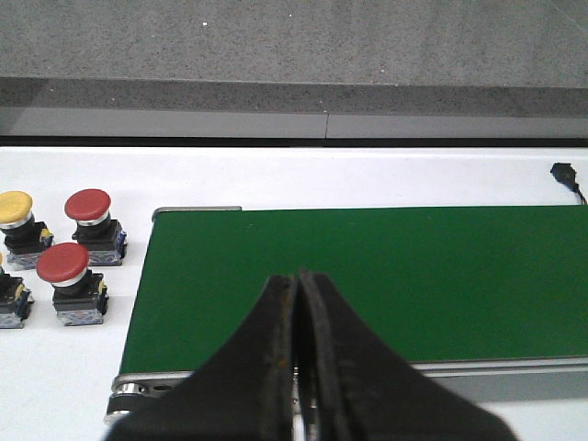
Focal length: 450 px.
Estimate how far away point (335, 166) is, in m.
0.57
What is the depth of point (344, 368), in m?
0.07
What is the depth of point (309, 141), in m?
0.60
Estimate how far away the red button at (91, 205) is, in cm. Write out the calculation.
Physical size ≈ 3.7 cm
Opposite edges: (65, 205), (109, 205)
Apparent size = 109 − 65 = 44 px
Depth = focal length × physical size / apparent size = 450 × 3.7 / 44 = 37.8 cm
